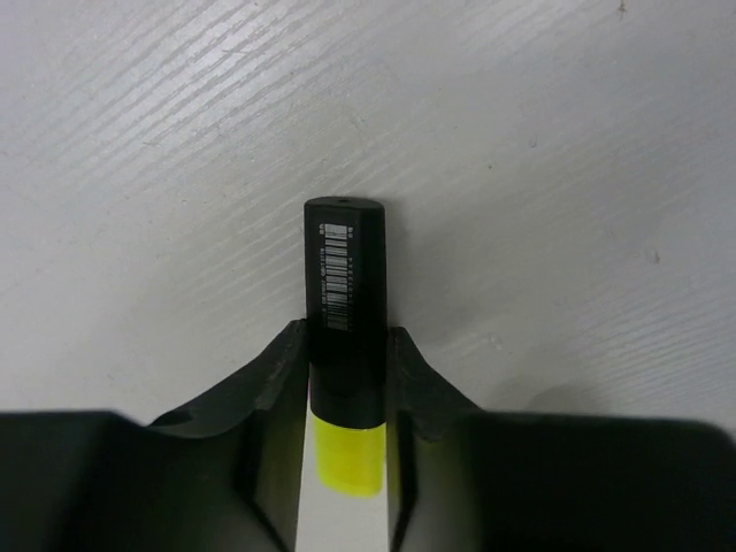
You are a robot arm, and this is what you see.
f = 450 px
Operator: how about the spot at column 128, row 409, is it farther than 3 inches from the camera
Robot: yes
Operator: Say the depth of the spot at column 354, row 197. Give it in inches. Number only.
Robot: 5.2
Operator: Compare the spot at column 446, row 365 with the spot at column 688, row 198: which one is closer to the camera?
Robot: spot at column 688, row 198
